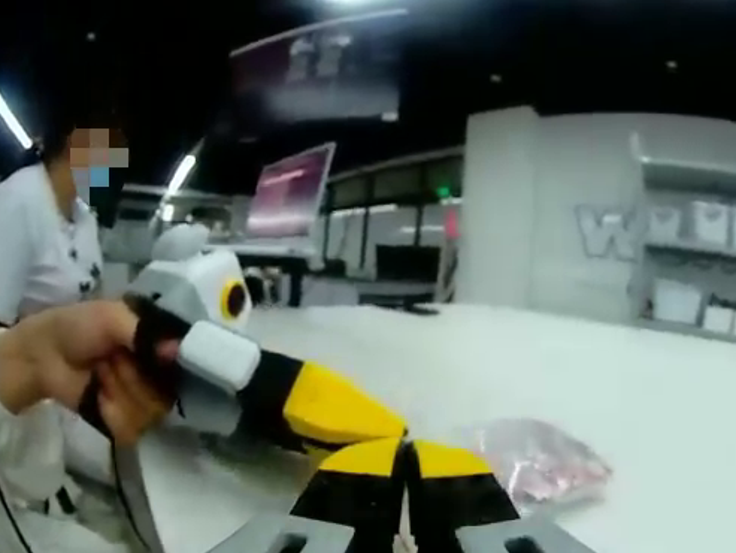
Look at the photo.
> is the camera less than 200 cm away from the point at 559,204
nope
